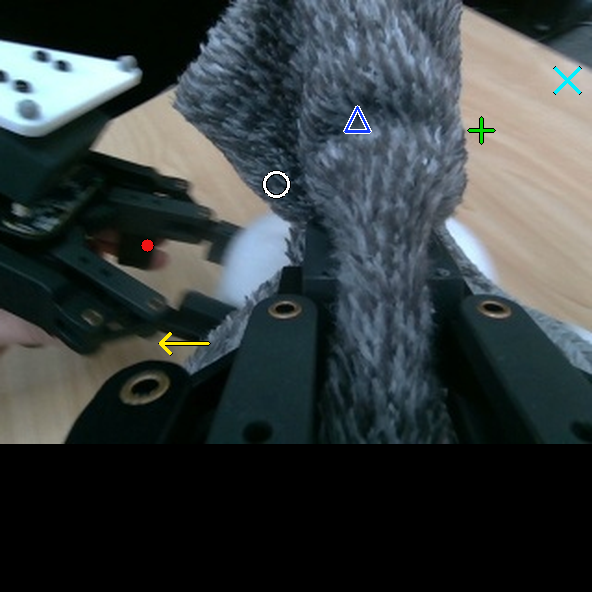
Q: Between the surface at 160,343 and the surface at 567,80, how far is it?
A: 39.4cm
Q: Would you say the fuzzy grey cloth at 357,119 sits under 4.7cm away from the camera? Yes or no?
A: no
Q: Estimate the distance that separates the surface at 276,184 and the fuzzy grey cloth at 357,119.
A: 3.0cm
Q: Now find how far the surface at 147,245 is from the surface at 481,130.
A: 26.9cm
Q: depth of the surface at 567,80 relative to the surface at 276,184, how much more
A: 23.3cm
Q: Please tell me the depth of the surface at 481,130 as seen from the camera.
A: 32.2cm
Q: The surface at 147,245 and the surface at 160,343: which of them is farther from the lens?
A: the surface at 160,343
